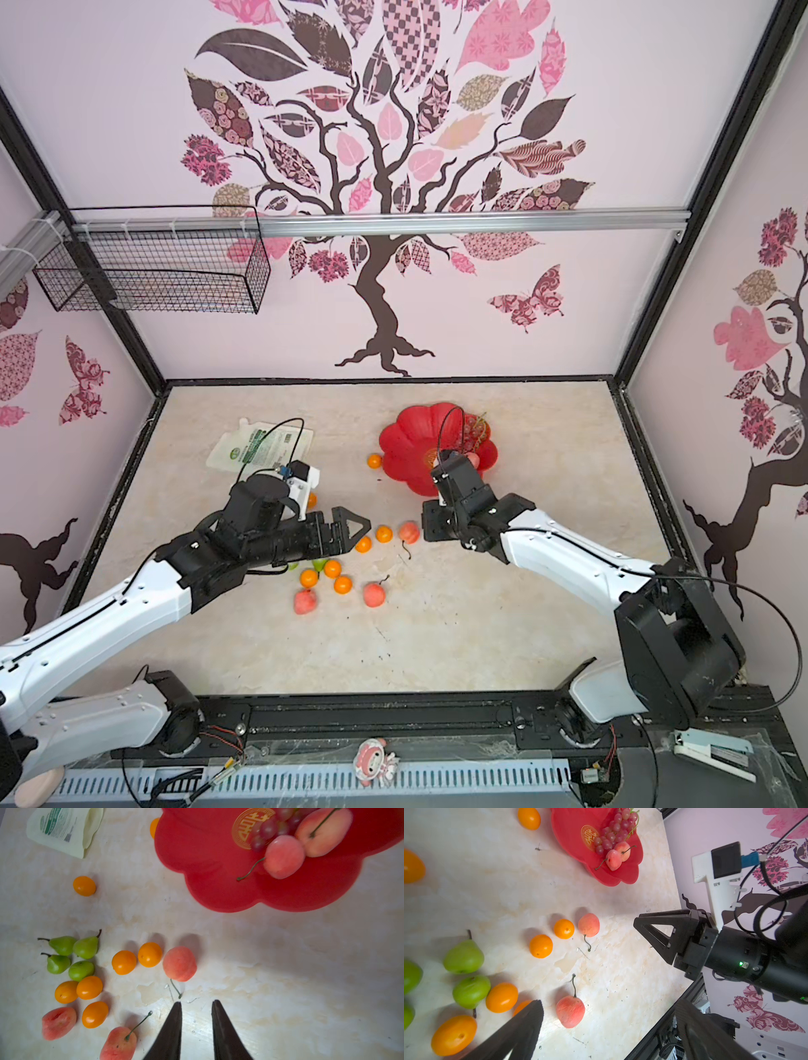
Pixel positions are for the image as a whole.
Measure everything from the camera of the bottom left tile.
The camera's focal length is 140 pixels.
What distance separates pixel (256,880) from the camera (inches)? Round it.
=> Around 7 inches.
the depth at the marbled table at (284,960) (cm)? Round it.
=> That's 17 centimeters.
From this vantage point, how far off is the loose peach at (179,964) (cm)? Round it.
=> Approximately 16 centimeters.
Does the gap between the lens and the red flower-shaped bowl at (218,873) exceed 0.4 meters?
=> no
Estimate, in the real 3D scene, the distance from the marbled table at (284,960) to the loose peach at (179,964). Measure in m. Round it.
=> I'd say 0.12 meters.
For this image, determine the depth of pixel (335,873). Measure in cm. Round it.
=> I'd estimate 13 centimeters.
